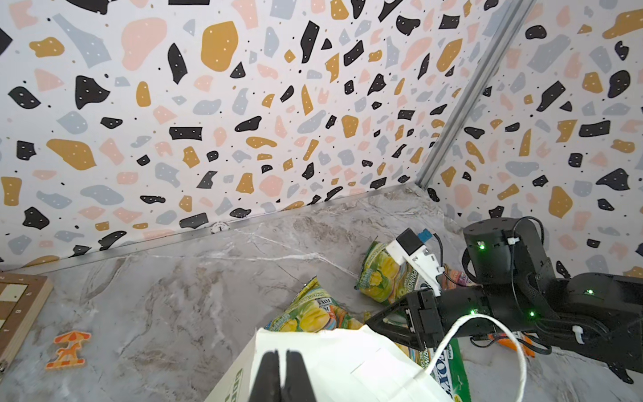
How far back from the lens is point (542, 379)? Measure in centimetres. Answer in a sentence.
Point (542, 379) lies at roughly 56.4 cm from the camera.
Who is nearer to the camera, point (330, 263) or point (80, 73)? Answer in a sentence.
Looking at point (330, 263) and point (80, 73), what sits nearer the lens is point (80, 73).
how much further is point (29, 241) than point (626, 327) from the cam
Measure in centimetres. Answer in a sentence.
The offset in depth of point (29, 241) relative to point (626, 327) is 13.3 cm.
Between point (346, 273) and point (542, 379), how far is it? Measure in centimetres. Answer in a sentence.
The 3D distance between point (542, 379) and point (346, 273) comes to 36.7 cm.
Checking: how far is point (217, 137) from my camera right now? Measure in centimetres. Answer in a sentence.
The photo places point (217, 137) at a depth of 50.6 cm.
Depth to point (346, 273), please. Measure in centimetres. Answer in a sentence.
Point (346, 273) appears at a camera distance of 60.9 cm.
